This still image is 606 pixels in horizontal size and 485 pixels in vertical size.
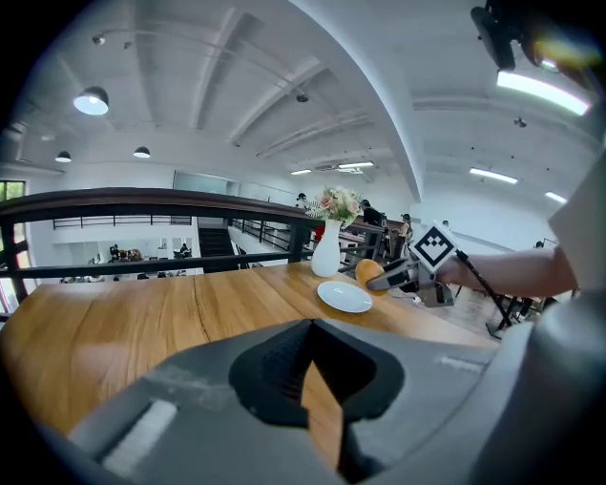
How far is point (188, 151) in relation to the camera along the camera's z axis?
399.1cm

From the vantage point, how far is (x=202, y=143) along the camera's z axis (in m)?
4.19

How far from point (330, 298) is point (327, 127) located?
4.08m

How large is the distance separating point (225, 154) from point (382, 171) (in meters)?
5.96

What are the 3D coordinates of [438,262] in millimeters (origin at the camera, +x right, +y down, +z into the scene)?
(223, 32, 182)

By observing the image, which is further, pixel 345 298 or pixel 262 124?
pixel 262 124

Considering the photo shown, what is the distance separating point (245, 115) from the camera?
3.22 metres

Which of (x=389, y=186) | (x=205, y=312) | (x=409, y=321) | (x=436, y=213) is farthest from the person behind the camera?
(x=389, y=186)

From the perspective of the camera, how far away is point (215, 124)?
3572 millimetres

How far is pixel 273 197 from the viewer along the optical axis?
626.9 centimetres

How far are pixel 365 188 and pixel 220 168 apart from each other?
5658mm

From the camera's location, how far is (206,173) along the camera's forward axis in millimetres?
4729

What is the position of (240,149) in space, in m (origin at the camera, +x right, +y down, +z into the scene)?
(-2.624, -3.926, 5.212)

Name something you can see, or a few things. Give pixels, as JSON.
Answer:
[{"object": "high white vaulted ceiling", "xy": [283, 84]}, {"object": "curved black metal railing", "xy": [141, 204]}]

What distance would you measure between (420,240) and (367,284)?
0.444 ft

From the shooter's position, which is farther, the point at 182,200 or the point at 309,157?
the point at 309,157

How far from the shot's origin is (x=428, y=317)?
1.013 ft

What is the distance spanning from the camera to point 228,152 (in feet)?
16.31
